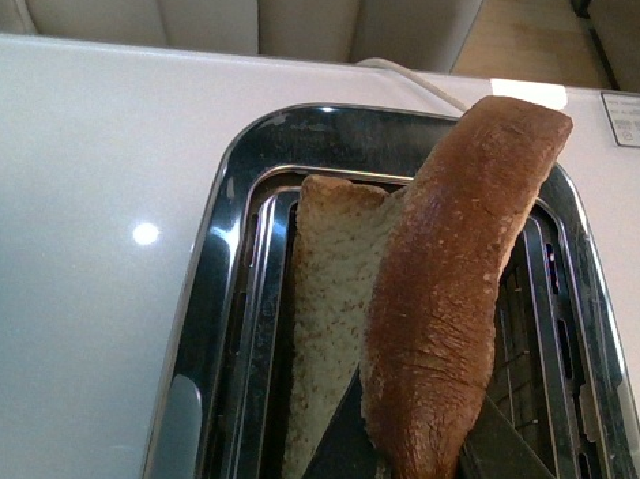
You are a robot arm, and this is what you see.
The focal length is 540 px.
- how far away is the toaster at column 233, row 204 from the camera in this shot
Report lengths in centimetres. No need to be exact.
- It's about 20 cm away.
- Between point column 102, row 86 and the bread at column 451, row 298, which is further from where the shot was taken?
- Point column 102, row 86 lies farther out.
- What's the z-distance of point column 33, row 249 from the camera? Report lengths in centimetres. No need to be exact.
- About 41 cm from the camera.
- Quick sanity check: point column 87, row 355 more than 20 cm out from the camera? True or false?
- true
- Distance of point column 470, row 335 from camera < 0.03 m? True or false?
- false
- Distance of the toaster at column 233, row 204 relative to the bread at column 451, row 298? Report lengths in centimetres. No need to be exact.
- I get 14 cm.
